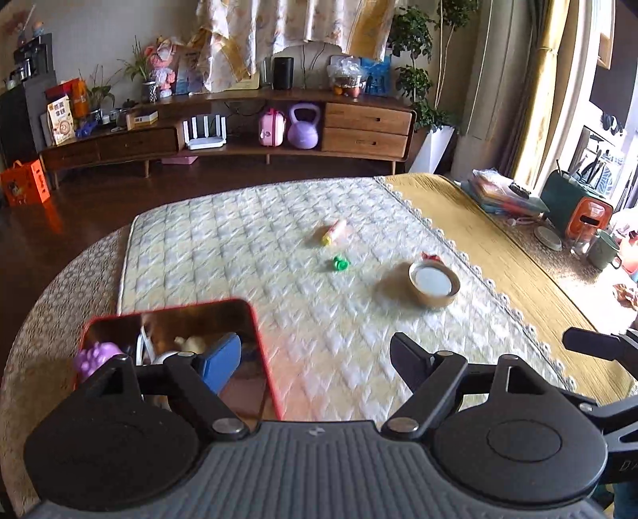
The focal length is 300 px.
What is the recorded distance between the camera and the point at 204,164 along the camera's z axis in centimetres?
176.9

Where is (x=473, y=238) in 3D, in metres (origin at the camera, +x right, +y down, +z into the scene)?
(0.298, -0.053, 0.507)

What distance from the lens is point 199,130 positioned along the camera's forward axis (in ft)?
5.23

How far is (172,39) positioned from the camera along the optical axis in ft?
4.09

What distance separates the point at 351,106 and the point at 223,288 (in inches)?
55.94

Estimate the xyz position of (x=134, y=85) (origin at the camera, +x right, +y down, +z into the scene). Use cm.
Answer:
(-117.9, -117.8, 141.2)

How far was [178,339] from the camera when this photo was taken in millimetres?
275

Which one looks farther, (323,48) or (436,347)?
(323,48)

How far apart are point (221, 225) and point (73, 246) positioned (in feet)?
4.09

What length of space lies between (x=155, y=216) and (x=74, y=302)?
20.4 cm

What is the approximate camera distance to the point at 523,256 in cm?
48.2

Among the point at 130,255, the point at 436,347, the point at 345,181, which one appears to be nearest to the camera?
the point at 436,347

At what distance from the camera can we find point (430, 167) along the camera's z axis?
171.0cm

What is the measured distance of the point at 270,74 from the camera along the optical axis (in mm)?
1524

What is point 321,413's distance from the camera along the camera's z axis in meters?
0.26

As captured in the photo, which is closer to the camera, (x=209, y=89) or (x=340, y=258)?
(x=340, y=258)

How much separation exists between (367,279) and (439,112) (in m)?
1.54
